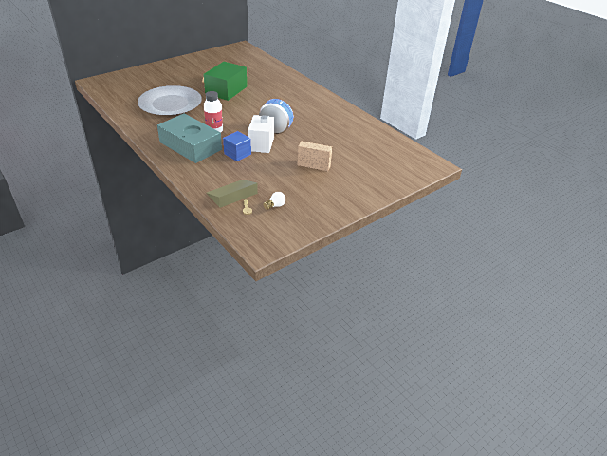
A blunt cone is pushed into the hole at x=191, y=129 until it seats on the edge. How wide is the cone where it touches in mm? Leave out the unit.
42
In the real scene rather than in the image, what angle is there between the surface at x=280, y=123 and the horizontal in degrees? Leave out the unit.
90
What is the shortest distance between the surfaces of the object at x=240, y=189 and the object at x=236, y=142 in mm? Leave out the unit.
73
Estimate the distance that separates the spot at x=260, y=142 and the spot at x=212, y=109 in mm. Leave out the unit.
152
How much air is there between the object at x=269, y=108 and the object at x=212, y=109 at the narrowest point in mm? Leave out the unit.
95
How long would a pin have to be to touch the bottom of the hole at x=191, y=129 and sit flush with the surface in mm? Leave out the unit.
8
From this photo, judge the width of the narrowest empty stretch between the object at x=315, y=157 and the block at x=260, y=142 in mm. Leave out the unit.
82
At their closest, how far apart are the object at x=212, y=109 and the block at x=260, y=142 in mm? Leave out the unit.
87
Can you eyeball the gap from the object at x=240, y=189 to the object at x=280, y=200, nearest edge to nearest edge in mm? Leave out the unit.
45
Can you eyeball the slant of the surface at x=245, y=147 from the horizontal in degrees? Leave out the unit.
89
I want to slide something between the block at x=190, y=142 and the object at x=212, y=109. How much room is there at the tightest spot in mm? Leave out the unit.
31
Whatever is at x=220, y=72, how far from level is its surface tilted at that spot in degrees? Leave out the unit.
1
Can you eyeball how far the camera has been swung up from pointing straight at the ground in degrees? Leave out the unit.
49
